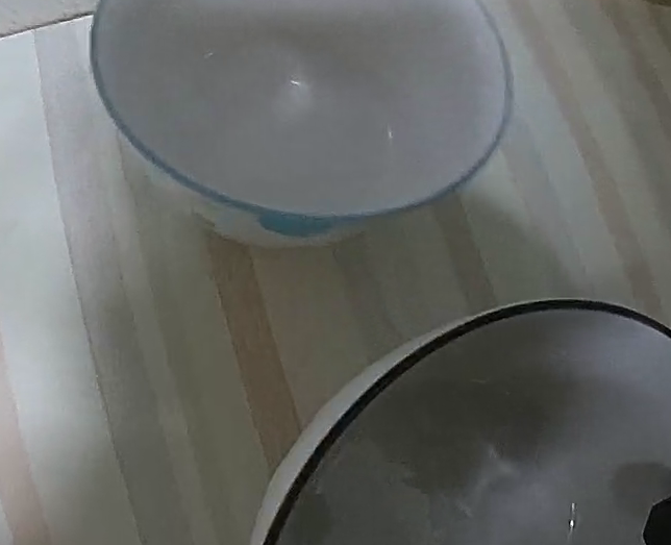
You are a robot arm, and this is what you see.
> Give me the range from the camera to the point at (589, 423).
about 14.2 centimetres
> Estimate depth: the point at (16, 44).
about 22.0 centimetres
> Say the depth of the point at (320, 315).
about 21.8 centimetres
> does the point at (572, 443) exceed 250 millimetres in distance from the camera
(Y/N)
N
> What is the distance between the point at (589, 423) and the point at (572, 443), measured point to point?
about 0.7 centimetres
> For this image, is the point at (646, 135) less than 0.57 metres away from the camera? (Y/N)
Y
